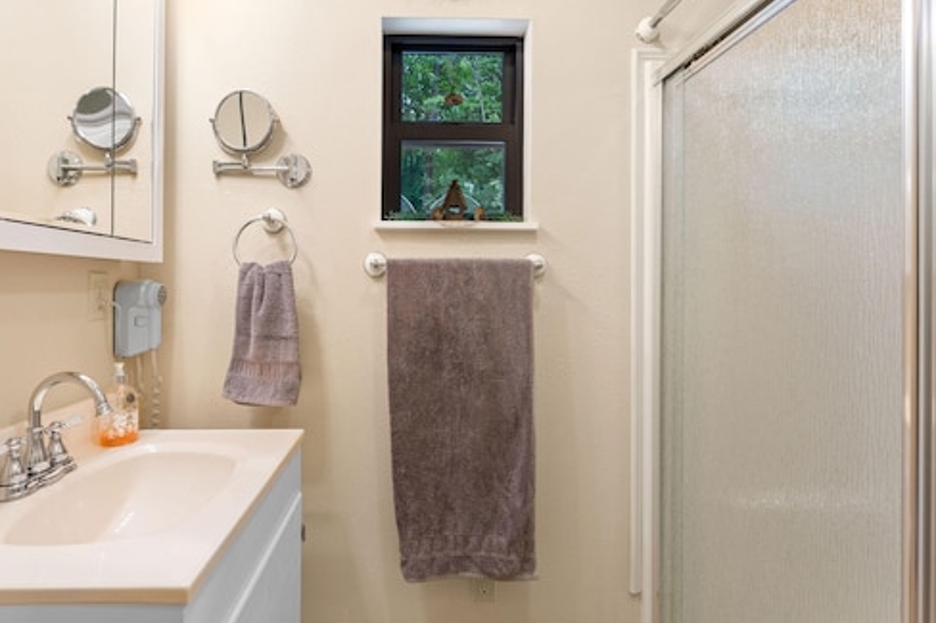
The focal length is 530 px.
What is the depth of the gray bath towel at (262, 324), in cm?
129.7
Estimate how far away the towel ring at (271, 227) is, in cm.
137.0
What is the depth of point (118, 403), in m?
1.168
